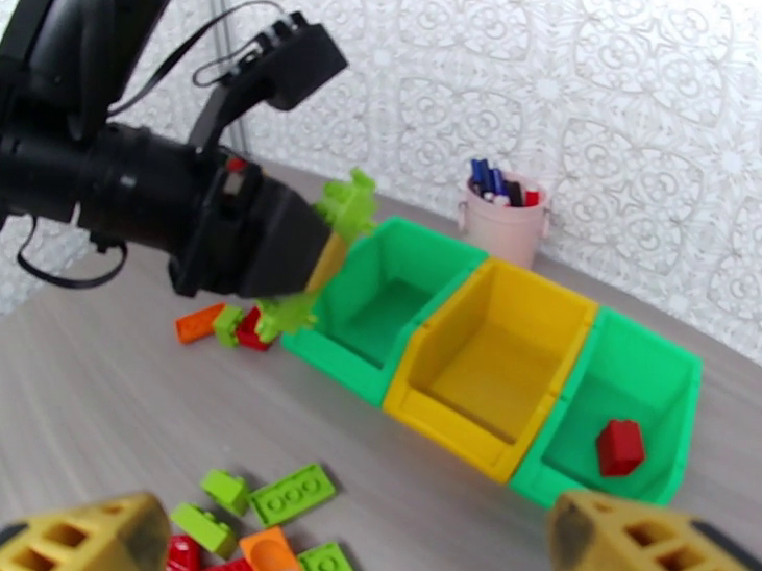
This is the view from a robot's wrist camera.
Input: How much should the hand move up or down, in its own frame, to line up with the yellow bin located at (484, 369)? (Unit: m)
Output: It's 0.153 m down in the gripper's frame.
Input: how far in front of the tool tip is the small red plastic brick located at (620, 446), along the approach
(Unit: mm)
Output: Roughly 154 mm.
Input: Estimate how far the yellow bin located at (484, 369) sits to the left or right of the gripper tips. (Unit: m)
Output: I'd say 0.114 m right.
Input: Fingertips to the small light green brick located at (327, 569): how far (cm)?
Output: Distance is 23.2 cm.
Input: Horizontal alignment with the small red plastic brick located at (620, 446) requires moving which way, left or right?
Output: Right!
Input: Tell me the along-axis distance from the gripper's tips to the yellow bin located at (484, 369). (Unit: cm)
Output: About 27.8 cm along the axis.
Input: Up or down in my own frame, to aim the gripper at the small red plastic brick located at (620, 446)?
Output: Shift down.
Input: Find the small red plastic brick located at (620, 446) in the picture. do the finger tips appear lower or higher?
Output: In the picture, the finger tips appear lower than the small red plastic brick located at (620, 446).
